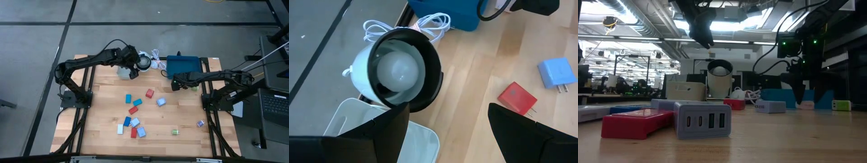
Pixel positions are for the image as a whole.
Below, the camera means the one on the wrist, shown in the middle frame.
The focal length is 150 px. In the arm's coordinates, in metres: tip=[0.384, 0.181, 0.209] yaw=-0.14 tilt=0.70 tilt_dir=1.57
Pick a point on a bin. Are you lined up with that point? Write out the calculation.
Bin: pixel (348, 120)
Where the gripper would land if lowered vertically: (451, 125)
Error right in the picture: about -0.205 m
Error up in the picture: about 0.008 m
Picture right, in the arm's axes = (cos(yaw), sin(yaw)) = (cos(-0.14), sin(-0.14)) = (0.990, -0.140)
Picture up, in the arm's axes = (-sin(yaw), cos(yaw)) = (0.140, 0.990)
Move = error right * picture right + error up * picture up = -0.205 * (0.990, -0.140) + 0.008 * (0.140, 0.990) = (-0.202, 0.037) m
New position = tip + move = (0.384, 0.181) + (-0.202, 0.037) = (0.182, 0.218) m
Length of the move = sqrt((-0.202)^2 + 0.037^2) = 0.205 m
Lined up (within 0.02 m)? 0.205 >= 0.02, so no
